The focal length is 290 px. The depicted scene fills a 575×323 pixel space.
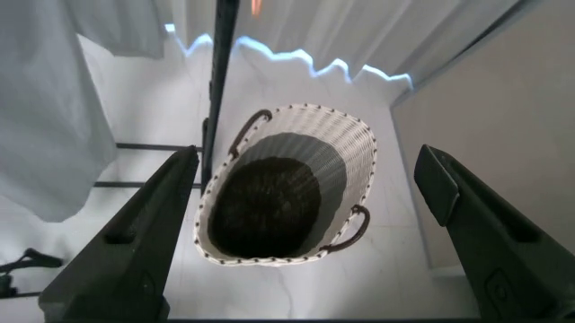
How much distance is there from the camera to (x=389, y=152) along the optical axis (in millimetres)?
1366

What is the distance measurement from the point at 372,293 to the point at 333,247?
1.982ft

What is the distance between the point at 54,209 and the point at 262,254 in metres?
0.606

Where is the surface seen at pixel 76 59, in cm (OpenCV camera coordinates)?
(-37.9, -18.4, 52.6)

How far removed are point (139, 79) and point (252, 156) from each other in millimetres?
612

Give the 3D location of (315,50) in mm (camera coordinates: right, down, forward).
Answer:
(148, -510, 1352)

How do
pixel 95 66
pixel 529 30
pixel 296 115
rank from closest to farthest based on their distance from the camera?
1. pixel 296 115
2. pixel 529 30
3. pixel 95 66

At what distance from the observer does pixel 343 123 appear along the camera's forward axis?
0.816 m

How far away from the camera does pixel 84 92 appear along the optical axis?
0.575m

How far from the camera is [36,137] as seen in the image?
1.704ft

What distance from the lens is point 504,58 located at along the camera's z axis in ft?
3.269

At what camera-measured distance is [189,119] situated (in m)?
1.136

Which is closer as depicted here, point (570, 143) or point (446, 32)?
point (570, 143)

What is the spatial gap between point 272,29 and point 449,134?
85.2 centimetres

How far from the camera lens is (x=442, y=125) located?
3.943 feet

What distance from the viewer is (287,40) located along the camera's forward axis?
51.66 inches

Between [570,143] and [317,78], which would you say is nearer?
[570,143]

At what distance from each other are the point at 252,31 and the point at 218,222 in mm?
819

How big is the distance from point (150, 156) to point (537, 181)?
1.271m

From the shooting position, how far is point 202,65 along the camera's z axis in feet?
4.105

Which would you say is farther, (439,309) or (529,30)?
(439,309)

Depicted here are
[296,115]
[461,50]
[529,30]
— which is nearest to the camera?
[296,115]

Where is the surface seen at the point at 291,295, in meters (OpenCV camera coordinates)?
(0.026, 0.470, 0.998)
